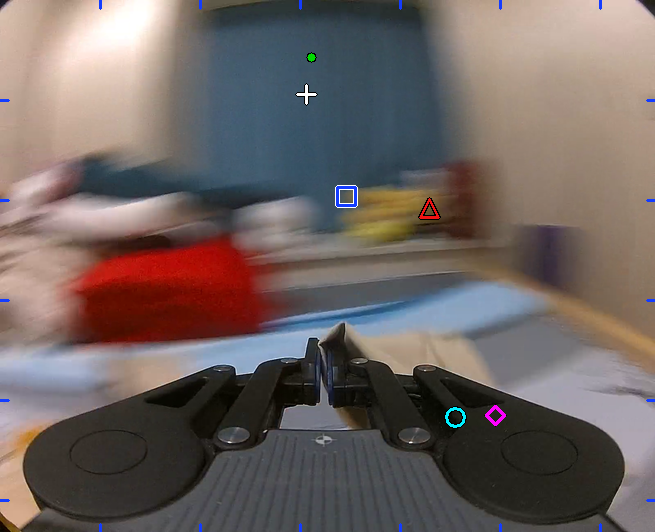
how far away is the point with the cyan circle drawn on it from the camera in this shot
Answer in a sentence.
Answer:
The photo places the point with the cyan circle drawn on it at a depth of 0.06 m.
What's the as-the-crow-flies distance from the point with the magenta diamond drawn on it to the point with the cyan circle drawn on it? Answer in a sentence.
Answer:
Measured point to point, the point with the magenta diamond drawn on it and the point with the cyan circle drawn on it are 0.01 m apart.
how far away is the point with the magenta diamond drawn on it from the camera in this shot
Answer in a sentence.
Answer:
The depth of the point with the magenta diamond drawn on it is 0.06 m.
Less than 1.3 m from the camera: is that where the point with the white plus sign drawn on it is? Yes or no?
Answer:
no
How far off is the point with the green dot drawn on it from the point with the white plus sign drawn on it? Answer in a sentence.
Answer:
The segment joining the point with the white plus sign drawn on it and the point with the green dot drawn on it has a length of 0.28 m.
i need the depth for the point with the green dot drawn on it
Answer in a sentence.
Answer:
The distance between the lens and the point with the green dot drawn on it is 1.63 m.
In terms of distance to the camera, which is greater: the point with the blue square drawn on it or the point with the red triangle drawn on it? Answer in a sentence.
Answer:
Of the point with the blue square drawn on it and the point with the red triangle drawn on it, the one farther from the camera is the point with the blue square drawn on it.
